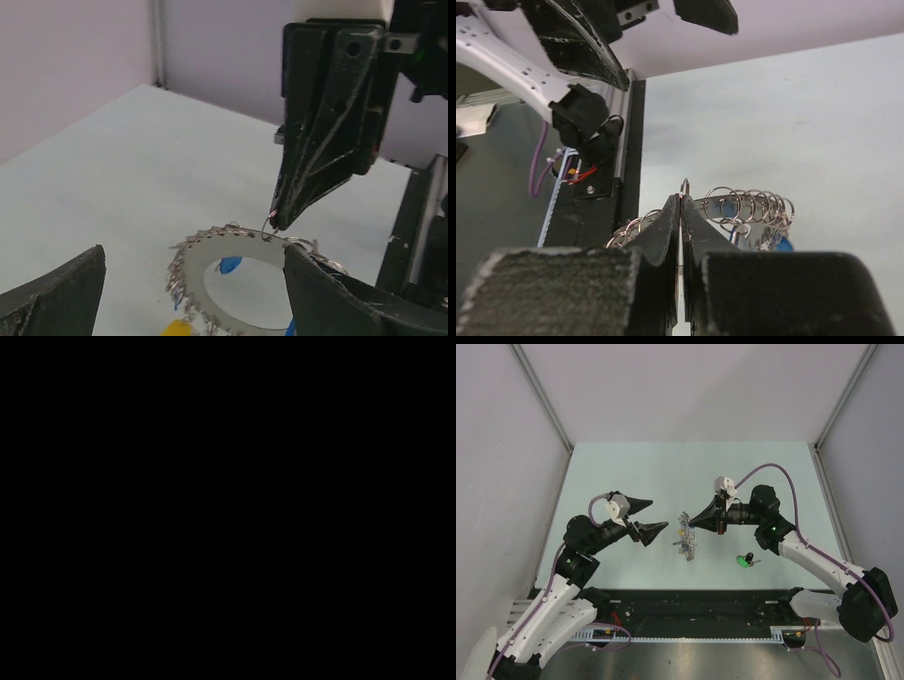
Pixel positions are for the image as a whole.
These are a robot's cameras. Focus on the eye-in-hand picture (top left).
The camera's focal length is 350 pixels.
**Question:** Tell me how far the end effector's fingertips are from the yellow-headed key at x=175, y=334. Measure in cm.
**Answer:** 23

